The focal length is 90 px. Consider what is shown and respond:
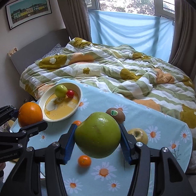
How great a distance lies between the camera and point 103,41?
55.26 inches

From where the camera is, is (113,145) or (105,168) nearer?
(113,145)

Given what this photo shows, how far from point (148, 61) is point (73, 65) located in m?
0.792

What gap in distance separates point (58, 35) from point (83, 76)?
1.116m

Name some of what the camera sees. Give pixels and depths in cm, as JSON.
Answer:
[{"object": "small mandarin", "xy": [84, 161], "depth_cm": 19.6}, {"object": "large green apple", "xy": [97, 135], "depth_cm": 8.1}]

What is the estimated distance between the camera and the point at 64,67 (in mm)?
843

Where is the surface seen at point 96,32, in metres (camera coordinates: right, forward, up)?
(-0.028, 1.313, 1.149)

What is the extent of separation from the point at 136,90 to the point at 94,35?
135.4 cm

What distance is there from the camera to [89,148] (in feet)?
0.266

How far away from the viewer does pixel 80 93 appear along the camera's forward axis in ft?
1.149

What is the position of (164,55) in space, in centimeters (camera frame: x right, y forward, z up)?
(100.7, 102.9, 65.6)

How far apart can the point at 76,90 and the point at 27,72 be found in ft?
2.883

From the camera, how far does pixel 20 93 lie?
100.9cm

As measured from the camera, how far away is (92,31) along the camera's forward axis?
1.284 meters

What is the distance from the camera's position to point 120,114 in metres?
0.278

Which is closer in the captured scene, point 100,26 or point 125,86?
point 125,86

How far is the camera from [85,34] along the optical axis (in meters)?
1.273

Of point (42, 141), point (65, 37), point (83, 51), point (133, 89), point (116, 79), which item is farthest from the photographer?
point (65, 37)
